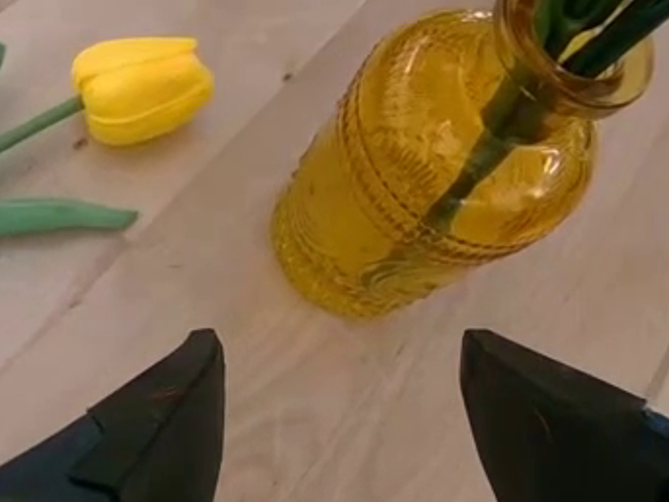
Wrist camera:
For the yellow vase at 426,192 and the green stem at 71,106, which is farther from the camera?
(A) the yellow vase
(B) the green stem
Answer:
B
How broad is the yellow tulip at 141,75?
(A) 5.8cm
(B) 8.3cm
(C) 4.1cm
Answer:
C
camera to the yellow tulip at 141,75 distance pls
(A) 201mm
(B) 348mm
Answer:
A
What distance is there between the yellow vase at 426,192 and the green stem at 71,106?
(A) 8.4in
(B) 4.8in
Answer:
B
